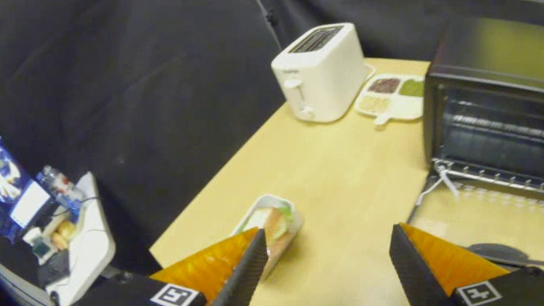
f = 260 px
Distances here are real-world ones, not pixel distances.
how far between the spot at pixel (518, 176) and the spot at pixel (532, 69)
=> roughly 17.6 cm
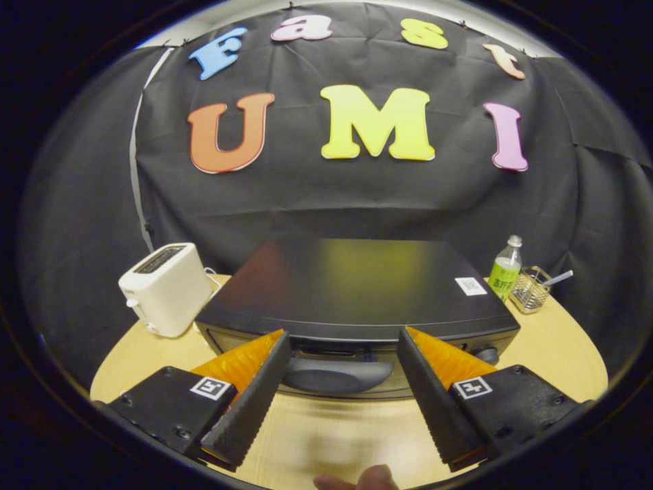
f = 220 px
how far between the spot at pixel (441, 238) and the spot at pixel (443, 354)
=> roughly 60.2 cm
